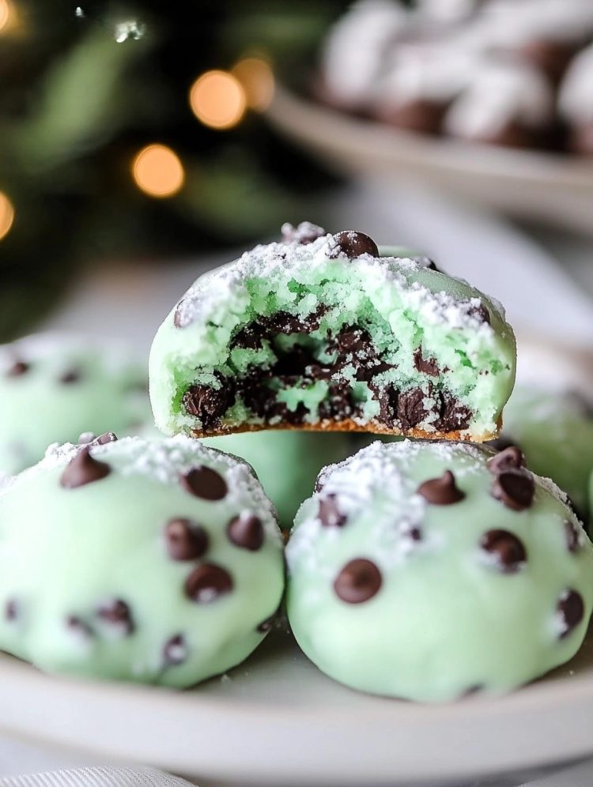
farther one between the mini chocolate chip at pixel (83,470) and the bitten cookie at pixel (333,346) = bitten cookie
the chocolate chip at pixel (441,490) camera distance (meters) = 0.20
